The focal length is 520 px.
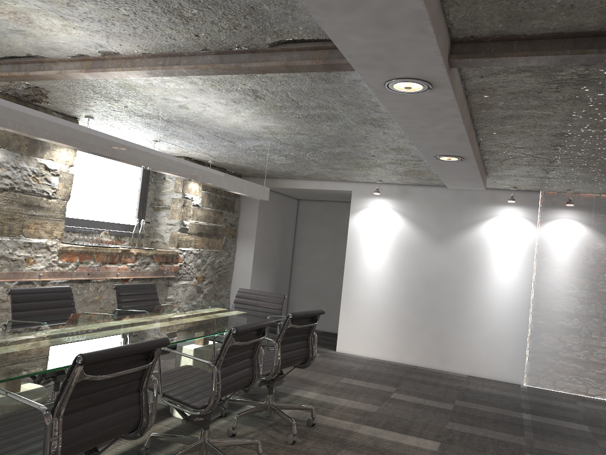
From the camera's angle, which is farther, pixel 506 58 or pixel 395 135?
pixel 395 135

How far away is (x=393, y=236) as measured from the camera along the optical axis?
6.42 meters

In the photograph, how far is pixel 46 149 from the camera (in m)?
4.20

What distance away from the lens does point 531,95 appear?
2672mm

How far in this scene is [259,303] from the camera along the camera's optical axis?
459 cm

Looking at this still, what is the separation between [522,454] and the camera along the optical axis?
142 inches

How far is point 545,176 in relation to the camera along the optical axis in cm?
493

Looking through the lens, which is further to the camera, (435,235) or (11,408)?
(435,235)

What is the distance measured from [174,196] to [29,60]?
313 cm

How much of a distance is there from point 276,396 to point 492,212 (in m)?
3.30

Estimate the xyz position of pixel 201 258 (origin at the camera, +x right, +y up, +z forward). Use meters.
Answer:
(-1.24, -0.38, 6.42)

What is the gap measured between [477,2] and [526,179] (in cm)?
378

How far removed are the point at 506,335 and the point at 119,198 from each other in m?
4.50

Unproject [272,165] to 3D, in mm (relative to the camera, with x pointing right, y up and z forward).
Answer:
(-348, 706, 5995)

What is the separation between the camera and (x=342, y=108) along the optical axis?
10.8 ft

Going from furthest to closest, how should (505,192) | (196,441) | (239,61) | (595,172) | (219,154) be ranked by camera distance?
(505,192)
(219,154)
(196,441)
(239,61)
(595,172)

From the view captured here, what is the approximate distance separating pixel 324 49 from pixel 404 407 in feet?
10.6

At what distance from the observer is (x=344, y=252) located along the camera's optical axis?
8.06 m

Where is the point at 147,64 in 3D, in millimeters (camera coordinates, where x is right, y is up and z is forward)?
(-797, 833, 2683)

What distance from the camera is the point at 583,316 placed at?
1.71 m

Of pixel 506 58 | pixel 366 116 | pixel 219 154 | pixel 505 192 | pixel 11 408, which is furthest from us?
pixel 505 192

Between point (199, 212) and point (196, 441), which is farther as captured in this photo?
point (199, 212)

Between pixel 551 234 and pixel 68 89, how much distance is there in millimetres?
3363
